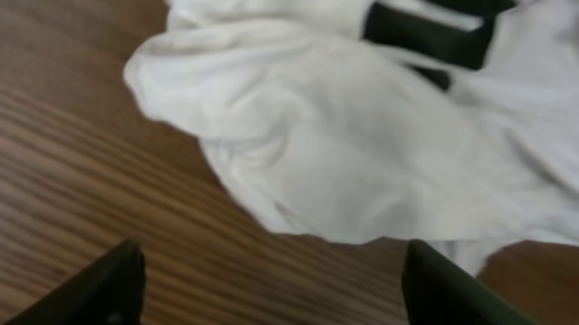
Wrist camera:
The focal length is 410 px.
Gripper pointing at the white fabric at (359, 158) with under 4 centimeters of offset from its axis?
No
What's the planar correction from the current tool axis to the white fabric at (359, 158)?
4.7 centimeters right, then 5.1 centimeters down
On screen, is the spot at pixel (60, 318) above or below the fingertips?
Below
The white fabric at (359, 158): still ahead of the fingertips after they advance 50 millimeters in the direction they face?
Yes
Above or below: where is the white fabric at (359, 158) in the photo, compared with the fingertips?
Above
